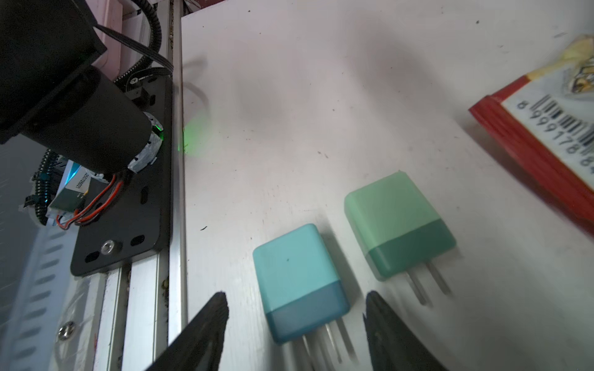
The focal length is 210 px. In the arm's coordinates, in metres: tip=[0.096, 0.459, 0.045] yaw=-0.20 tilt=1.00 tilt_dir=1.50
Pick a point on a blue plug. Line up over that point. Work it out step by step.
Blue plug: at (299, 276)
Spot straight below the gripper: (297, 301)
Gap right in the image ≈ 0.001 m
Gap up in the image ≈ 0.010 m
Image right, in the arm's axes = (cos(yaw), sin(yaw)) = (cos(-0.20), sin(-0.20)) = (0.980, -0.199)
Image up, in the arm's axes = (-sin(yaw), cos(yaw)) = (0.199, 0.980)
Move = gap right × image right + gap up × image up = 0.001 × (0.980, -0.199) + 0.010 × (0.199, 0.980) = (0.003, 0.010) m
Target = tip + move = (0.096, 0.459) + (0.003, 0.010) = (0.099, 0.469) m
Distance to move = √(0.003² + 0.010²) = 0.010 m
Lined up before moving (within 0.02 m)? 0.010 < 0.02, so yes
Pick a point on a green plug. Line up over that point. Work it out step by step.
Green plug: at (398, 225)
Spot straight below the gripper: (297, 301)
Gap right in the image ≈ 0.054 m
Gap up in the image ≈ 0.031 m
Image right, in the arm's axes = (cos(yaw), sin(yaw)) = (cos(-0.20), sin(-0.20)) = (0.980, -0.199)
Image up, in the arm's axes = (-sin(yaw), cos(yaw)) = (0.199, 0.980)
Move = gap right × image right + gap up × image up = 0.054 × (0.980, -0.199) + 0.031 × (0.199, 0.980) = (0.059, 0.020) m
Target = tip + move = (0.096, 0.459) + (0.059, 0.020) = (0.155, 0.479) m
Distance to move = √(0.059² + 0.020²) = 0.062 m
Lined up before moving (within 0.02 m)? 0.062 ≥ 0.02, so no
